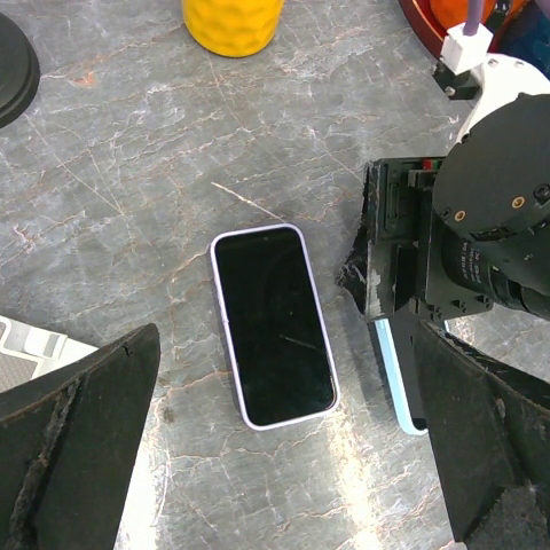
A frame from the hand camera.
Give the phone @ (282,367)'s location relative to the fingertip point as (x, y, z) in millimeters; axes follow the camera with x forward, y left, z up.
[186, 5, -49]
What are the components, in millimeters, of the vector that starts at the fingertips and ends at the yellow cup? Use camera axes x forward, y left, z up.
[210, 47, 219]
